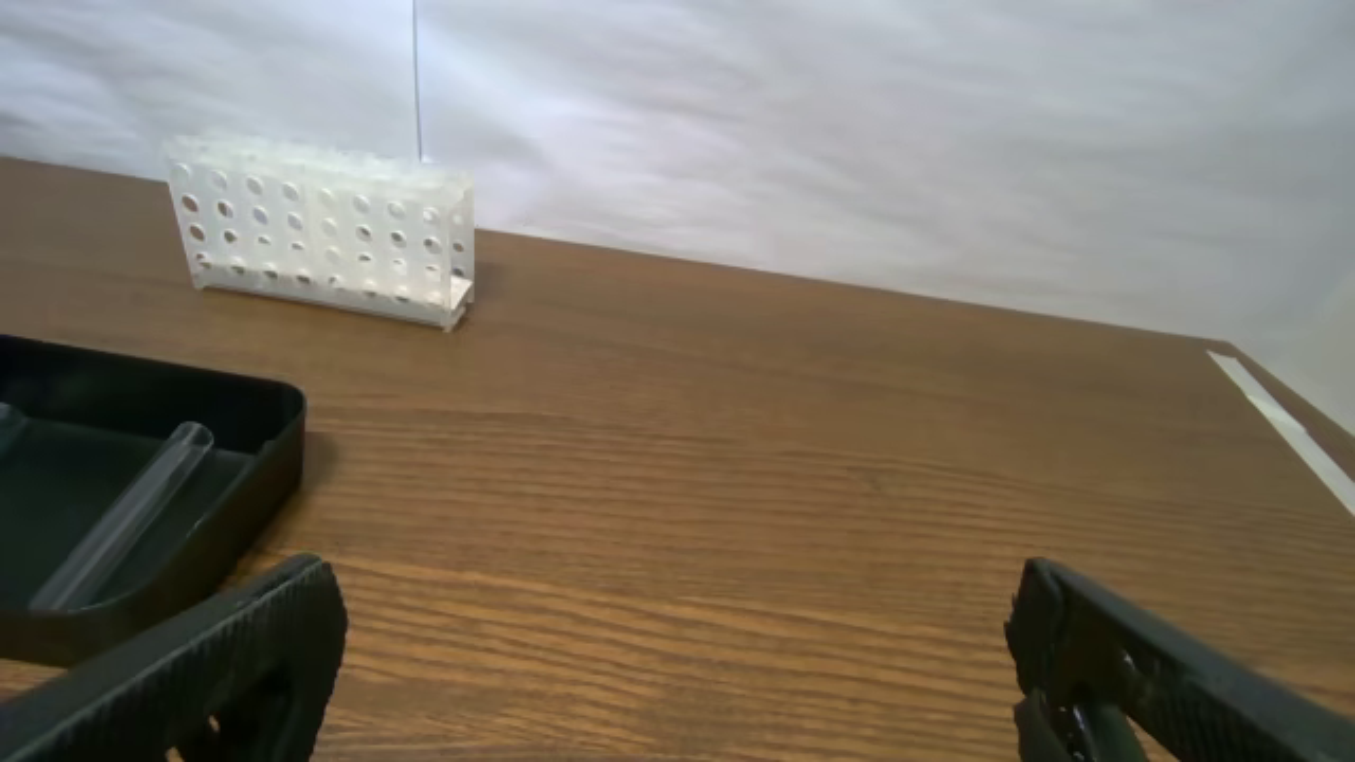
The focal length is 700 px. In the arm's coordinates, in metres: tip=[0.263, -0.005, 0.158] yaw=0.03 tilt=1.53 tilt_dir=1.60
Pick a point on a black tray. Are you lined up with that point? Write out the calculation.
Black tray: pixel (261, 477)
Going straight down, the gripper lands: below the picture
Error right in the picture ≈ -0.159 m
Error up in the picture ≈ 0.155 m
Picture right, in the arm's axes = (cos(yaw), sin(yaw)) = (cos(0.03), sin(0.03)) = (1.000, 0.030)
Picture up, in the arm's axes = (-sin(yaw), cos(yaw)) = (-0.030, 1.000)
Move = error right × picture right + error up × picture up = -0.159 × (1.000, 0.030) + 0.155 × (-0.030, 1.000) = (-0.164, 0.150) m
Target = tip + move = (0.263, -0.005) + (-0.164, 0.150) = (0.099, 0.145) m
Length of the move = √((-0.164)² + 0.150²) = 0.222 m
Lined up (within 0.02 m)? 0.222 ≥ 0.02, so no
